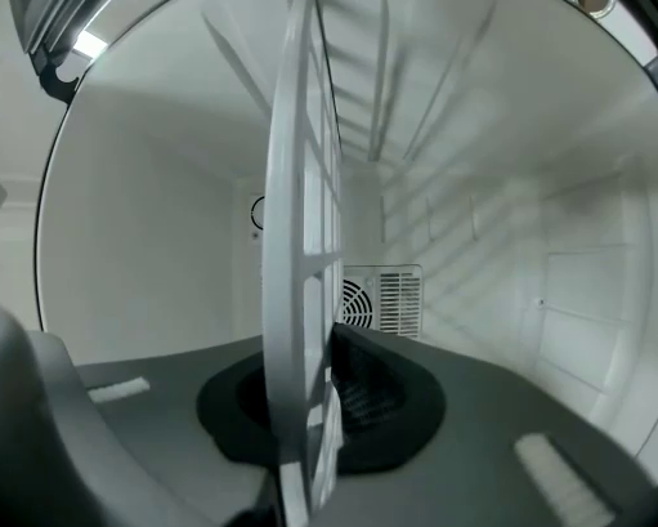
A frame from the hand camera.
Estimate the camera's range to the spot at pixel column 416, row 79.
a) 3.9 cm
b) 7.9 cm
b
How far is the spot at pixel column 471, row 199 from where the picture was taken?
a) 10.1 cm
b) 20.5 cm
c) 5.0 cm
b
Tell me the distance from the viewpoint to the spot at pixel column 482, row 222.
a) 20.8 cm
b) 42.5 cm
a
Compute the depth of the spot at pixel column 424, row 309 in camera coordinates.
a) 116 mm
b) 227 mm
b
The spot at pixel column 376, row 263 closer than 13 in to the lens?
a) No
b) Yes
b
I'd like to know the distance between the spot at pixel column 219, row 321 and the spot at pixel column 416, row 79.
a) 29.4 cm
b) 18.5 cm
a
